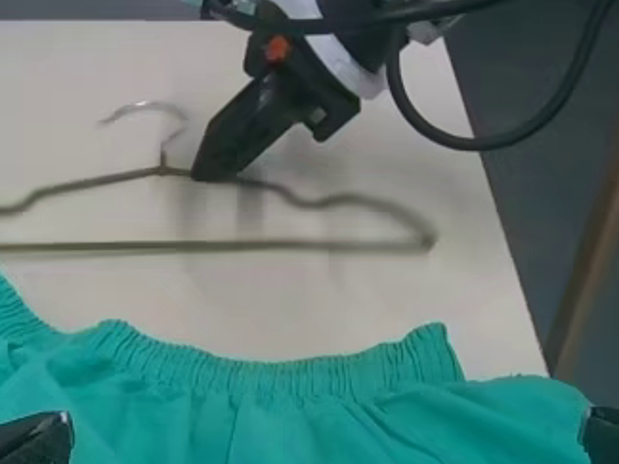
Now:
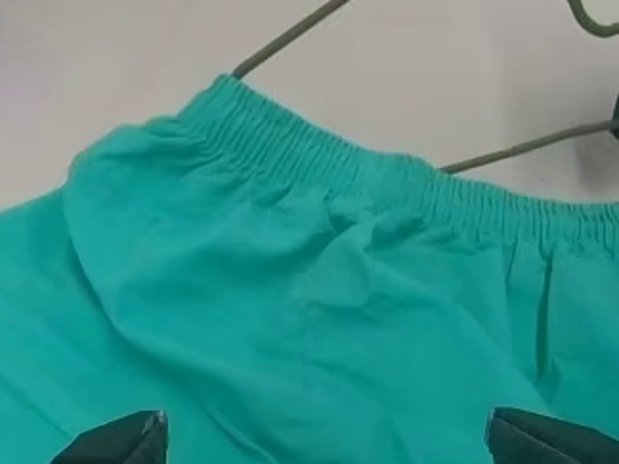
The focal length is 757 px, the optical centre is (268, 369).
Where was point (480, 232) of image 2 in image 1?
[173, 382]
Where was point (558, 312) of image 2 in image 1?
out of view
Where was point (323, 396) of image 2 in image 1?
out of view
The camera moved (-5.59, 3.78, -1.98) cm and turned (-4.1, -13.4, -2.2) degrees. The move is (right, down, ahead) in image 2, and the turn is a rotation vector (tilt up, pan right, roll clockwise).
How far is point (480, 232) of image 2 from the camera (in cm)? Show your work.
Same point in image 1: (173, 382)
Lens distortion: small
With the camera's turn undone = (173, 382) rotated by (4.1, 13.4, 2.2) degrees = (352, 327)
Parallax in x = 352 - 480 = -128 px
Pixels from centre = 352 - 268 = 84 px
Depth = (focal length * move right - pixels from centre * move ahead) / parallax = (757 * (-5.59) - 84 * (-1.98)) / (-128) = (-4231.63 - (-166.32)) / (-128) = -4065.31 / (-128) = 31.8 cm
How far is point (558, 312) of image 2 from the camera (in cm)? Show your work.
Same point in image 1: out of view, so can't triangulate
Estimated depth ≈ 27.3 cm
